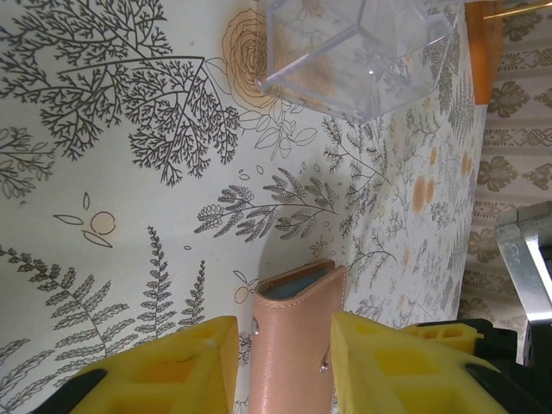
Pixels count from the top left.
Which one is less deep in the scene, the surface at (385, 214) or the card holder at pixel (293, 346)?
The card holder at pixel (293, 346) is closer.

